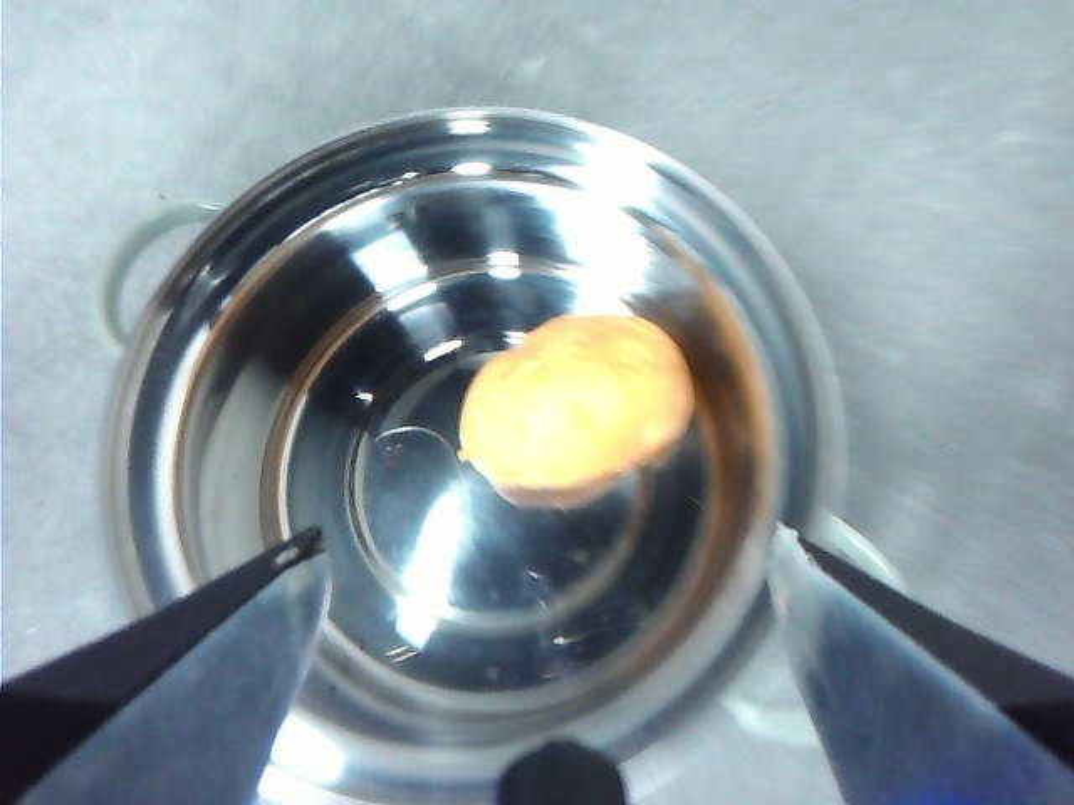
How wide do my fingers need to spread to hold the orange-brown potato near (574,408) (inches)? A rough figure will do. Edge to edge, the orange-brown potato near (574,408) spans 3 in.
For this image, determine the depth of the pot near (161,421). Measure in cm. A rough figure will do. The pot near (161,421) appears at a camera distance of 26 cm.
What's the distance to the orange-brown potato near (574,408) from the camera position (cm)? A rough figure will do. Relative to the camera, the orange-brown potato near (574,408) sits at a depth of 27 cm.
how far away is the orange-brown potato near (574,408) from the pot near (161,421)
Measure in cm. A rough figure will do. Between the pot near (161,421) and the orange-brown potato near (574,408), the distance is 14 cm.
